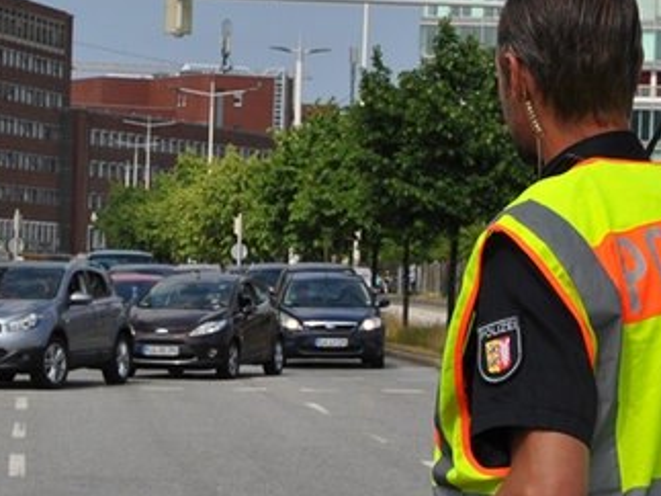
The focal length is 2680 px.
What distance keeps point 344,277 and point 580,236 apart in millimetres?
40737

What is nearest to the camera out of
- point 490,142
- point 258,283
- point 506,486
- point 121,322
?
point 506,486

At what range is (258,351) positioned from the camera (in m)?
40.6

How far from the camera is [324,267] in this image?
150ft

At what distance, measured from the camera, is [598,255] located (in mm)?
3674

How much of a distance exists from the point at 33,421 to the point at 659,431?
74.4ft

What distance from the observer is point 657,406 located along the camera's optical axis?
3.67 metres

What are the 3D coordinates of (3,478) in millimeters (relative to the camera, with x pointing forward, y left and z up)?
(19002, 2329, -1640)

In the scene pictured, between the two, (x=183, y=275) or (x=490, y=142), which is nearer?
(x=183, y=275)

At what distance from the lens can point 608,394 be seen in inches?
144

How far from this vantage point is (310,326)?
4297cm

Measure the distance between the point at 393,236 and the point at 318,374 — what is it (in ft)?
52.0

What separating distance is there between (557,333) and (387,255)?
62252 millimetres

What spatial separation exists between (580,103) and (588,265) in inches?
12.0

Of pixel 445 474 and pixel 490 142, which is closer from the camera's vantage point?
pixel 445 474

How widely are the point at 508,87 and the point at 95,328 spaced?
101ft

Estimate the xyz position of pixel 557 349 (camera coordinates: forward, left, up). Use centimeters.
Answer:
(359, -30, -13)

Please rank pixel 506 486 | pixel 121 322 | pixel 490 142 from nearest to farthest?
pixel 506 486, pixel 121 322, pixel 490 142

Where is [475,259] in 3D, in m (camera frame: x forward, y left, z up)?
(3.77, -0.20, -0.02)

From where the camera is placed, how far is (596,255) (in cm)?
367

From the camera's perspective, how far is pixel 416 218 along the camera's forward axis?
56.4m

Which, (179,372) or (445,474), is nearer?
(445,474)

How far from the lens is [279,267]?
1993 inches
